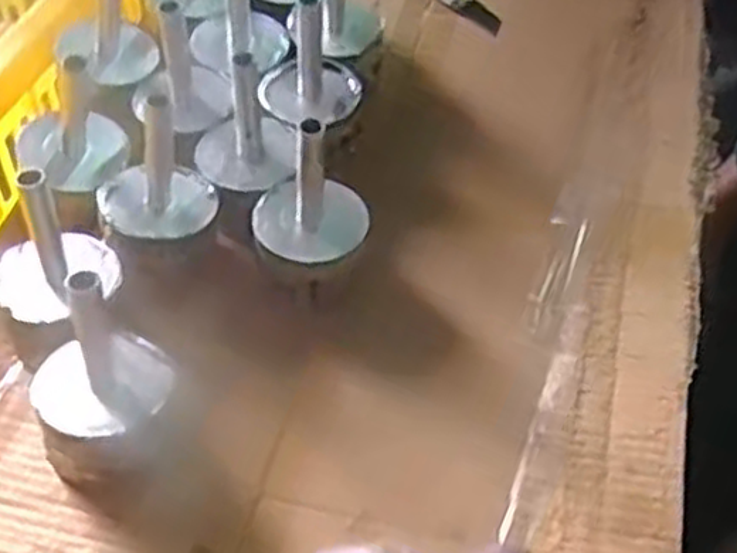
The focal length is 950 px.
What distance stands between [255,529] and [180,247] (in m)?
0.16

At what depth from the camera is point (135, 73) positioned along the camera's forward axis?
0.59 metres

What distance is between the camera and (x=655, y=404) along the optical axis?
1.524 feet

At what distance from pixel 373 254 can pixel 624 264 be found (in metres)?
0.14

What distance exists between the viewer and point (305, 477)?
1.470 feet

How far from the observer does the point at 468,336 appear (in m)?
0.51

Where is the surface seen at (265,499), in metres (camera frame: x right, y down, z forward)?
(-0.048, 0.103, 0.438)

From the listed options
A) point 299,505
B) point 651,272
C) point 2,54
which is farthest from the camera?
point 2,54

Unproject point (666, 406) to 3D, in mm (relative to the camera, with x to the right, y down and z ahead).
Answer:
(146, 63, 463)

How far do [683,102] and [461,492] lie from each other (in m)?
0.31

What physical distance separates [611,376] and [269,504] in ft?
0.60

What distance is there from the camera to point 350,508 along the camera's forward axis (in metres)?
0.44

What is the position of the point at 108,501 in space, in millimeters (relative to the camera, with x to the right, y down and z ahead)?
(-117, 101, 424)

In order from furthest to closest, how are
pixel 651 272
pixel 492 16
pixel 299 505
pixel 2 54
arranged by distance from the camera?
pixel 492 16
pixel 2 54
pixel 651 272
pixel 299 505

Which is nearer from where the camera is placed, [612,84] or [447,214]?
[447,214]

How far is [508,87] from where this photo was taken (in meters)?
0.64

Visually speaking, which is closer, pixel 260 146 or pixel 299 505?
pixel 299 505

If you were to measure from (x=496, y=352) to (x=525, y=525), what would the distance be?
0.10 meters

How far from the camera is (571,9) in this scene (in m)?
0.67

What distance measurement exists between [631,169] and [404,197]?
0.14 meters

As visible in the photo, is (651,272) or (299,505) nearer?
(299,505)

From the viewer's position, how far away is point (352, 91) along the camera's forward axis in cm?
57.8

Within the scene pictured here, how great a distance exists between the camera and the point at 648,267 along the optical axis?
52.4 cm
